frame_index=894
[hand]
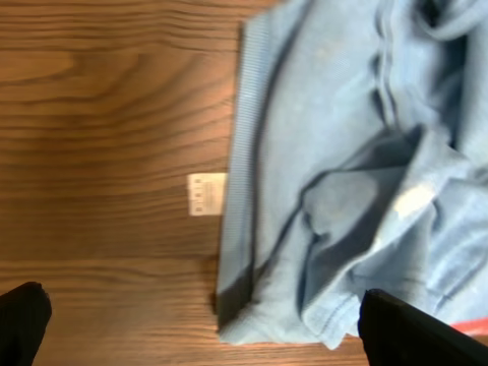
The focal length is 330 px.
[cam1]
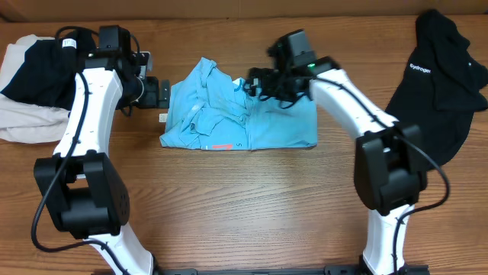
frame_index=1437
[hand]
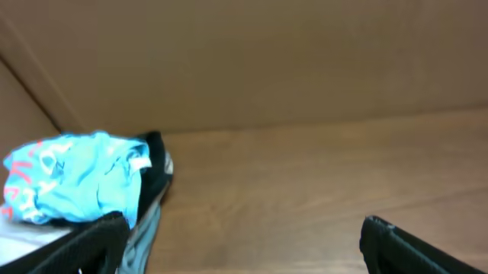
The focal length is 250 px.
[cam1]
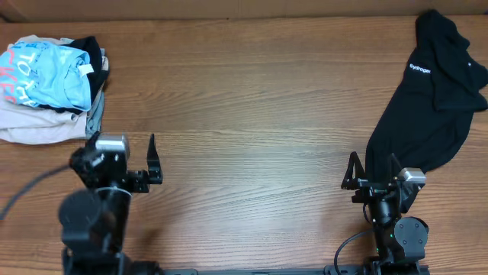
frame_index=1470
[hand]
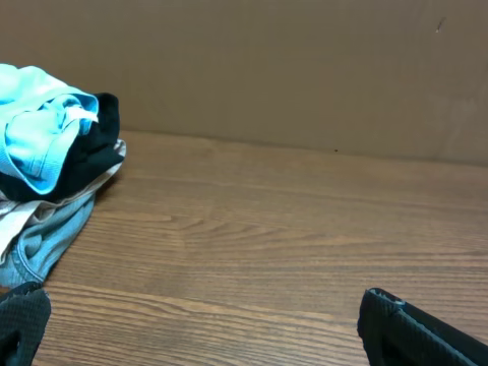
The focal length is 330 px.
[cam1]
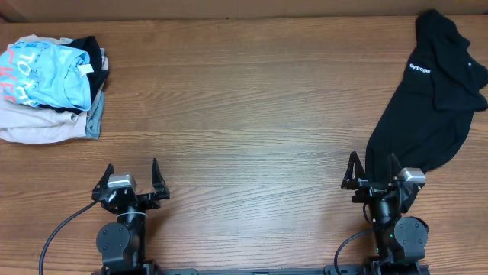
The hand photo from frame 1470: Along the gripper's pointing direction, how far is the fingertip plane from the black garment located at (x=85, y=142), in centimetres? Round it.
27 centimetres.
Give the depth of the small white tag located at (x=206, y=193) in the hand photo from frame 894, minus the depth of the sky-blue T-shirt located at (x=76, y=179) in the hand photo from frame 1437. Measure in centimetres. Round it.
-15 centimetres.
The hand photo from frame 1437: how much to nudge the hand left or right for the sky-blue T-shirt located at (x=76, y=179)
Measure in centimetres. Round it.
24 centimetres to the left.
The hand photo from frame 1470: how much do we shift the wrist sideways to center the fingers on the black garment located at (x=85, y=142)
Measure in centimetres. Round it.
13 centimetres to the left.
